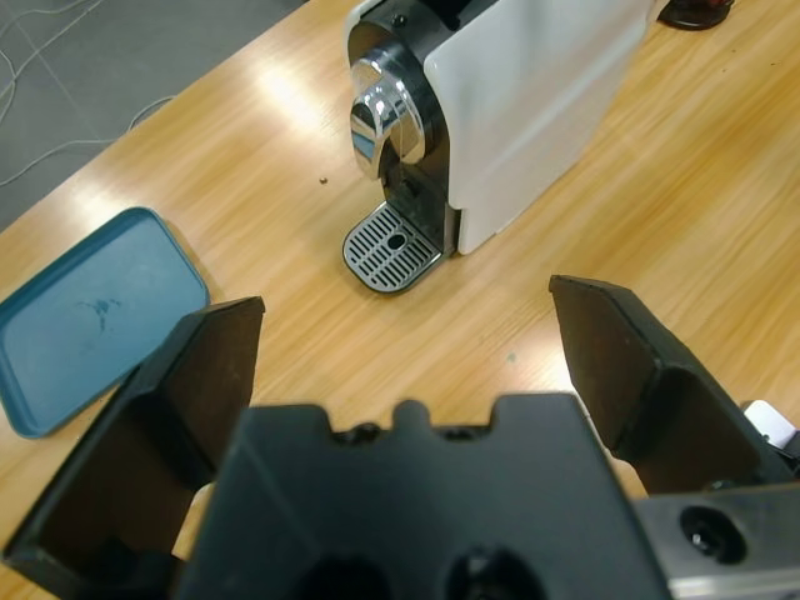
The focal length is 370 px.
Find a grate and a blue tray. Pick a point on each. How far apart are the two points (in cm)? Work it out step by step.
Grate: pixel (388, 253), depth ≈ 36.6 cm
Blue tray: pixel (84, 321), depth ≈ 39.5 cm
Offset in the image plane ≈ 33.5 cm
Depth offset = 39.5 - 36.6 = 2.9 cm
Total distance = √(offset in the image plane² + depth offset²) = √(33.5² + 2.9²) = 33.6 cm
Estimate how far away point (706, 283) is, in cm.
35.6
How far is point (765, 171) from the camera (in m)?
0.381
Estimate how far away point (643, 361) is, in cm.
7.9
